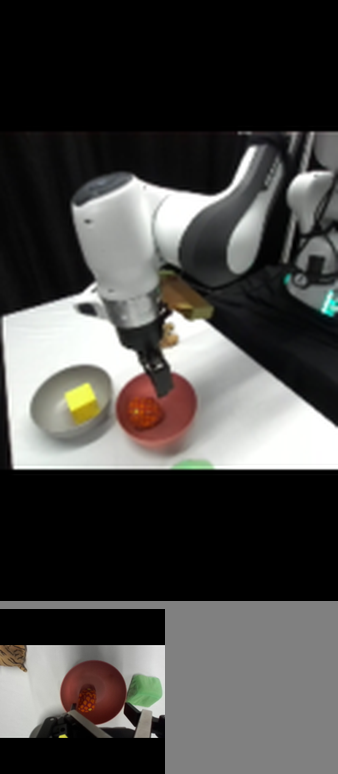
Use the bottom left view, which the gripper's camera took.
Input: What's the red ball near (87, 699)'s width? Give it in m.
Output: Approximately 0.049 meters.
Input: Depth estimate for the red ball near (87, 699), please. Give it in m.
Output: Depth: 0.250 meters.
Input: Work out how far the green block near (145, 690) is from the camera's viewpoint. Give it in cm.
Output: I'd say 24.1 centimeters.
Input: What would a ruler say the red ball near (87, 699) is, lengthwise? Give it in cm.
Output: It's about 7.2 centimeters long.
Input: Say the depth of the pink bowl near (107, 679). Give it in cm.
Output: 26.8 centimeters, roughly.
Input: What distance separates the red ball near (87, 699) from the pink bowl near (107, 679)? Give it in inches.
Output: I'd say 3.4 inches.
